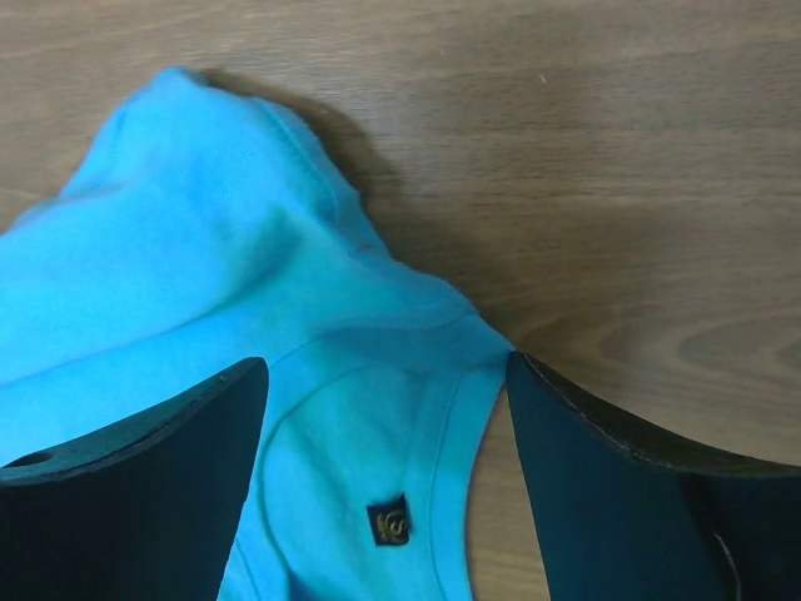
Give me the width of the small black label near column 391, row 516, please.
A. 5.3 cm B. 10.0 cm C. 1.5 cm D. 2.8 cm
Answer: C
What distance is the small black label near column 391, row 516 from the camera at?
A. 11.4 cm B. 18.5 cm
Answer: B
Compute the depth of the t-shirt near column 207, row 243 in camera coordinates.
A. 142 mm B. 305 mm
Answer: A
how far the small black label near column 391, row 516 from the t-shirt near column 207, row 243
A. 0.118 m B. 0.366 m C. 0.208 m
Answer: A
